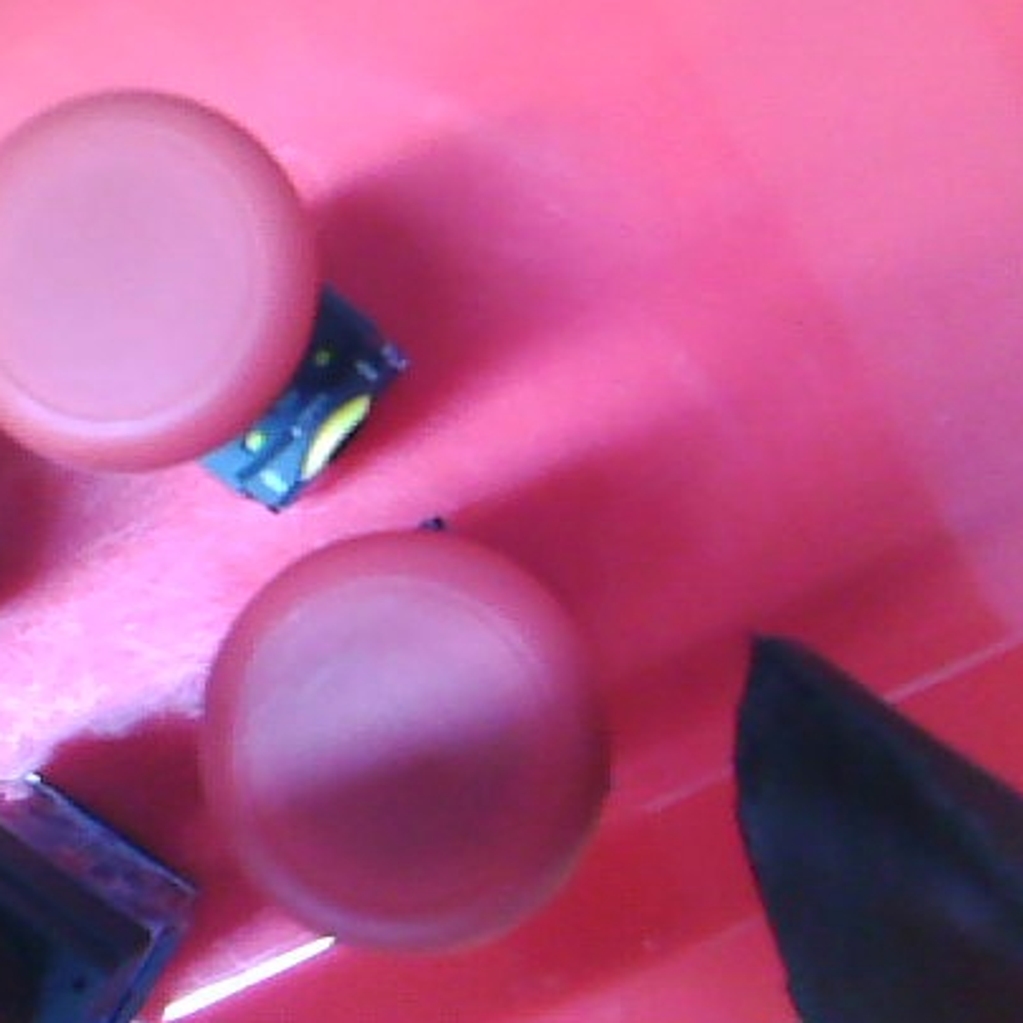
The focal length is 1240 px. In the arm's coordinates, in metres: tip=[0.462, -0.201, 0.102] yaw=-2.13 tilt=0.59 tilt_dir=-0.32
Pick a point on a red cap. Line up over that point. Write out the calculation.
Red cap: at (403, 758)
Going straight down, the gripper lands at: (372, 750)
Offset right in the picture: about 0.003 m
Offset up in the picture: about -0.001 m
Picture right, in the arm's axes = (cos(yaw), sin(yaw)) = (cos(-2.13), sin(-2.13)) = (-0.531, -0.848)
Picture up, in the arm's axes = (-sin(yaw), cos(yaw)) = (0.848, -0.531)
Move = offset right * picture right + offset up * picture up = 0.003 * (-0.531, -0.848) + (-0.001) * (0.848, -0.531) = (-0.002, -0.002) m
Goal = tip + move = (0.462, -0.201) + (-0.002, -0.002) = (0.460, -0.203) m
Distance to move = sqrt((-0.002)^2 + (-0.002)^2) = 0.003 m
Lined up to begin with (within 0.02 m)? 0.003 < 0.02, so yes
